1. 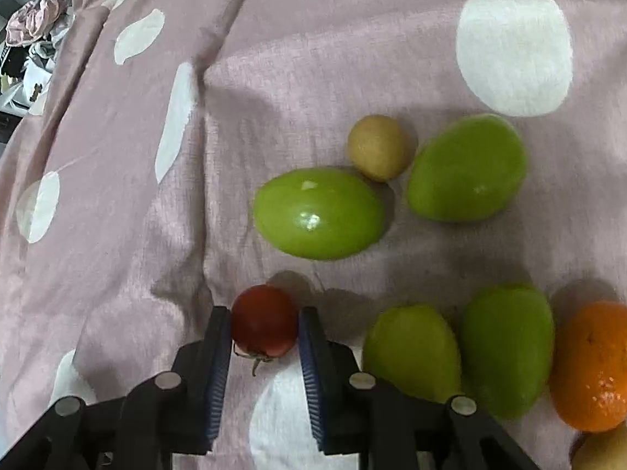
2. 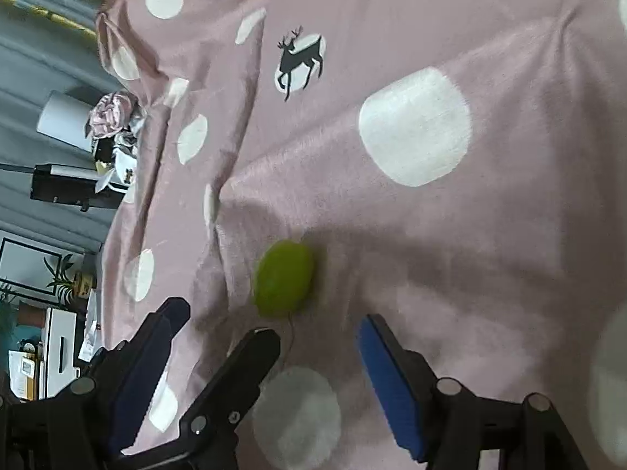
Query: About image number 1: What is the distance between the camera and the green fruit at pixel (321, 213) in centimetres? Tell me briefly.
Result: 11.1 cm or so.
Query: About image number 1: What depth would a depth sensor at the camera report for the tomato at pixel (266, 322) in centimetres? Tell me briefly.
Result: Maybe 11.9 cm.
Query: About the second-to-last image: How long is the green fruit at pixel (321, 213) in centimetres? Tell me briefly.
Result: I'd put the green fruit at pixel (321, 213) at 5.0 cm.
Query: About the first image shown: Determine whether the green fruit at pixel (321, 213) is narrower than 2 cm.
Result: no
